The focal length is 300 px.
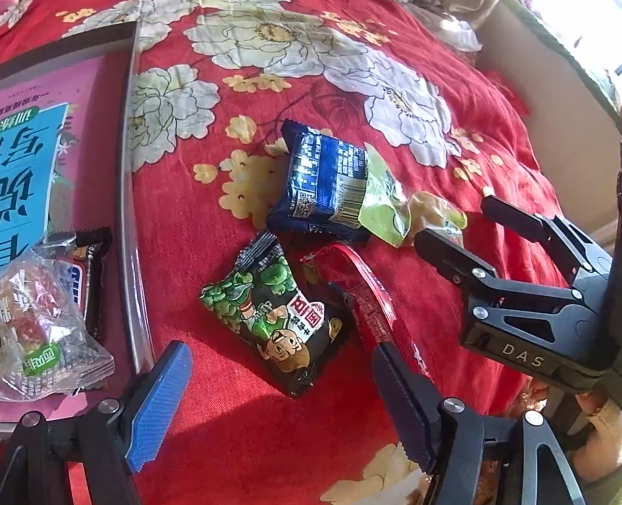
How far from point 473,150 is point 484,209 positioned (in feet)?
0.316

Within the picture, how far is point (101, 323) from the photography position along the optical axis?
0.115m

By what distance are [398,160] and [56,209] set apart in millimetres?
238

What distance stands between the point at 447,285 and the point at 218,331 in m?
0.144

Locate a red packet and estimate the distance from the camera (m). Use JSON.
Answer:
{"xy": [373, 303], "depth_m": 0.140}

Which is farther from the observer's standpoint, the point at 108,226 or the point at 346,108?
the point at 346,108

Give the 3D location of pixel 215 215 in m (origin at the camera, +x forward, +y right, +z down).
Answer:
(0.155, -0.052, -0.021)

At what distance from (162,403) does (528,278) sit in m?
0.279

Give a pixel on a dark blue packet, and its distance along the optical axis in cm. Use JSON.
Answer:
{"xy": [322, 182], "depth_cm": 16.2}

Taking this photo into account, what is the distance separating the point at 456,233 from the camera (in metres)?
0.183

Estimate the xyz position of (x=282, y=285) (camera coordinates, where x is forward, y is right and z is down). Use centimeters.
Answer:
(13.6, -1.3, 1.5)

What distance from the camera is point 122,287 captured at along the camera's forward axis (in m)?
0.102

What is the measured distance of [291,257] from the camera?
0.526 feet

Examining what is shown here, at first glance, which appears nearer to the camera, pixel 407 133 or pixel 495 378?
pixel 495 378

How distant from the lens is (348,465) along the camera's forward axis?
0.422 ft

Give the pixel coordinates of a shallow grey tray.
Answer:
(128, 206)

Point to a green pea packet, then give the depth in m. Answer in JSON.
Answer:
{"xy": [286, 317], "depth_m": 0.132}

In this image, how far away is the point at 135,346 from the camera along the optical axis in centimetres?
9.6

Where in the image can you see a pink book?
(8, 168)

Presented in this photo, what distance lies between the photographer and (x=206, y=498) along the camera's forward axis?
0.102 meters

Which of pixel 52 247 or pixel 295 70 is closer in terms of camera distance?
pixel 52 247

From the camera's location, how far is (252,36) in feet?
0.760
